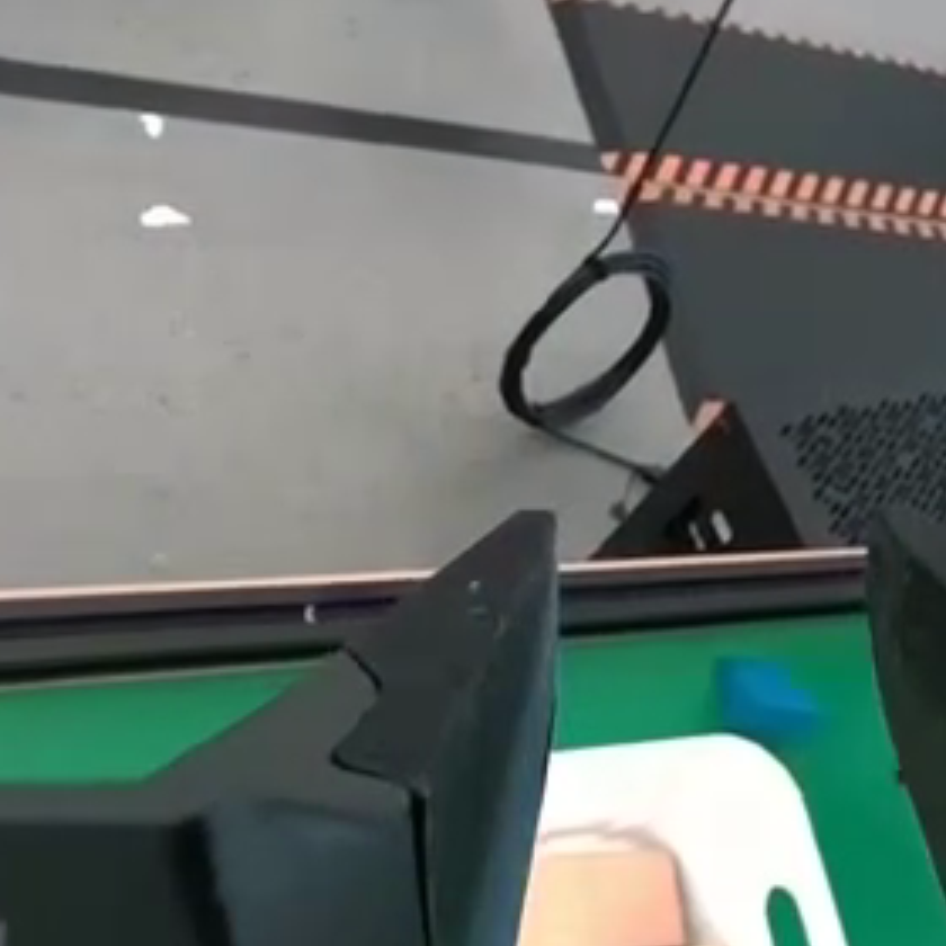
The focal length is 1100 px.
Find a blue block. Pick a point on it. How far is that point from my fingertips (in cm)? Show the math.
Where the fingertips would meet: at (712, 580), depth ≈ 11.0 cm
Blue block: at (772, 711), depth ≈ 41.5 cm
Ahead = object depth - fingertip depth = 41.5 - 11.0 = 30.5 cm
Right of the fingertips ≈ 5.1 cm
Down from the fingertips ≈ 10.3 cm
Straight-line distance = √(ahead² + right² + down²) = √(30.5² + 5.1² + 10.3²) = 32.6 cm
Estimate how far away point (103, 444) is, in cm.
129.9
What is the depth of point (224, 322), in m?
1.46
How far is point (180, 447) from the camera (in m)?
1.34
